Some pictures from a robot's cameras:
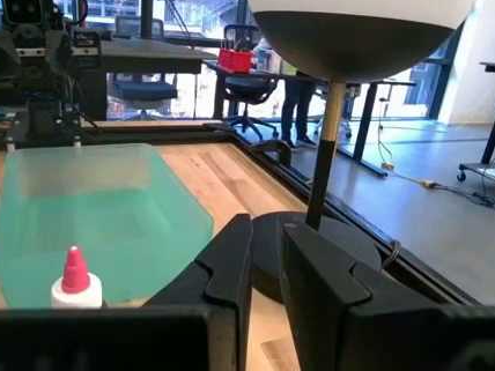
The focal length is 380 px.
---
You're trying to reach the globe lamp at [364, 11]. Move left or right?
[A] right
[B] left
A
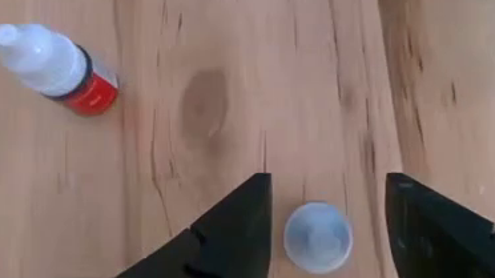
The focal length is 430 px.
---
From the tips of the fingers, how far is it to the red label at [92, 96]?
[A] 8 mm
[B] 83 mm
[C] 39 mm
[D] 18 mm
B
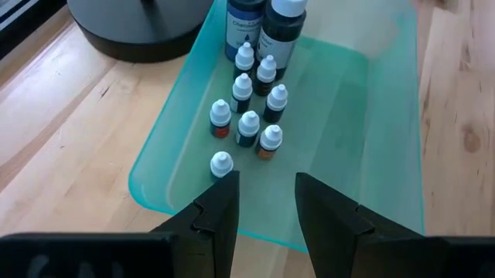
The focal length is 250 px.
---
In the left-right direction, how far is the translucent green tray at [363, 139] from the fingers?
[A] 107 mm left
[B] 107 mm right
B
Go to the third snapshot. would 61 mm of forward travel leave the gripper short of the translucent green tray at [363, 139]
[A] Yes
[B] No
A
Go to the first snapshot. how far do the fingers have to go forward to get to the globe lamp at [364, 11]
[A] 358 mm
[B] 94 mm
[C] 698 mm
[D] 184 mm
D
